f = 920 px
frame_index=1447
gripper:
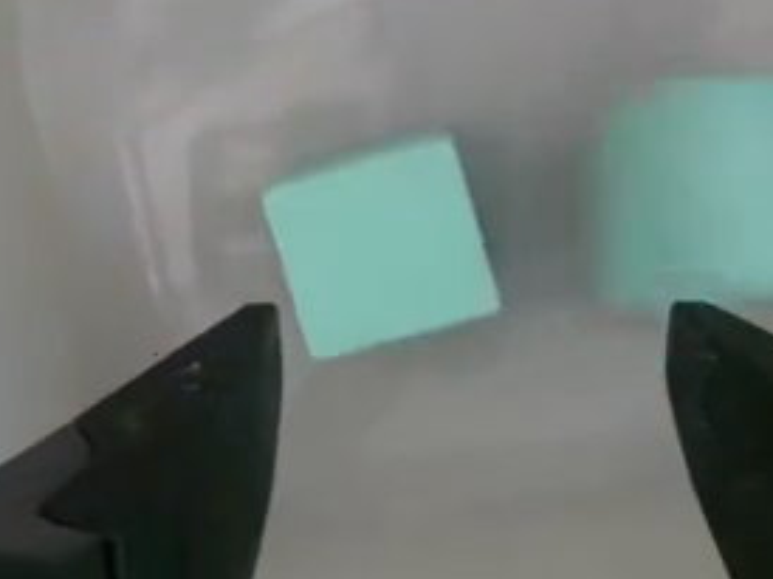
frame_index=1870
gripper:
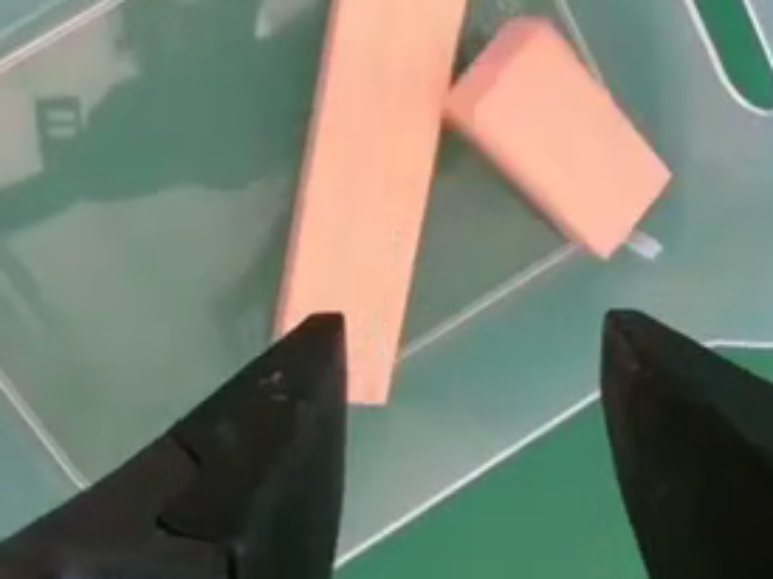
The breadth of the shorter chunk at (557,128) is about 1.3 inches.
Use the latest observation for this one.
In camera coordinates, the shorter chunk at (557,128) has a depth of 8.8 inches.
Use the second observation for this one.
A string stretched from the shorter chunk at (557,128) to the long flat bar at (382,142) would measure 1.7 inches.
